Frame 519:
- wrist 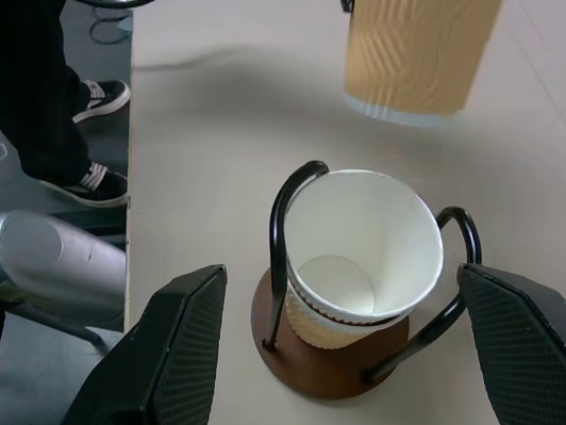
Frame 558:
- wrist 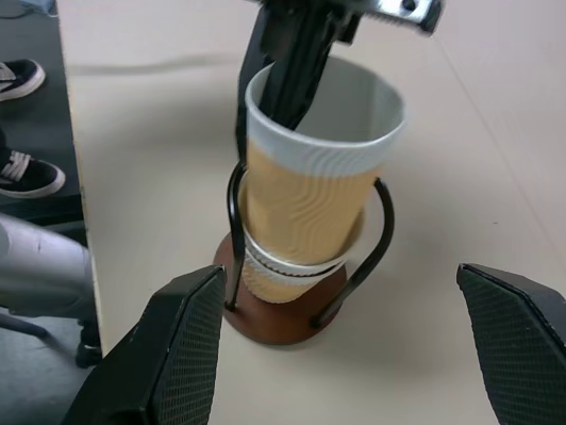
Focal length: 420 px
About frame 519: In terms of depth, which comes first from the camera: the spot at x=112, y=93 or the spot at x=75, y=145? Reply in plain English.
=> The spot at x=75, y=145 is closer.
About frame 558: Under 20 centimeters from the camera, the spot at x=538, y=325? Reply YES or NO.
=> YES
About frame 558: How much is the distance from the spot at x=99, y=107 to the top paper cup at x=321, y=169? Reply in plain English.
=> It comes to 28.0 centimeters.
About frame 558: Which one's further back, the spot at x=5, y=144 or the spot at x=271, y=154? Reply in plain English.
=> The spot at x=5, y=144 is deeper.
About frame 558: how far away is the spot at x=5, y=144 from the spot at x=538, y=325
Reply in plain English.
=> That's roughly 123.7 centimeters.
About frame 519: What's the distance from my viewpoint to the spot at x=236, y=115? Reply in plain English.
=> Roughly 36.2 centimeters from the viewpoint.
